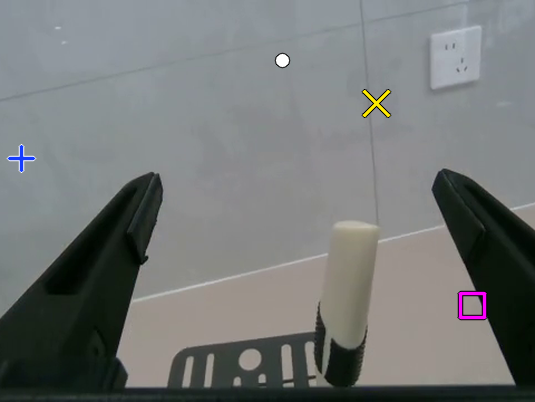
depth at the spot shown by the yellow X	24.0 inches
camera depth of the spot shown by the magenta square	20.6 inches
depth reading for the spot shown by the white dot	22.2 inches
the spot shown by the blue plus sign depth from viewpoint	22.1 inches
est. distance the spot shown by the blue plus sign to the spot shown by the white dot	16.6 inches
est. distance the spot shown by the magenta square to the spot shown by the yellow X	13.6 inches
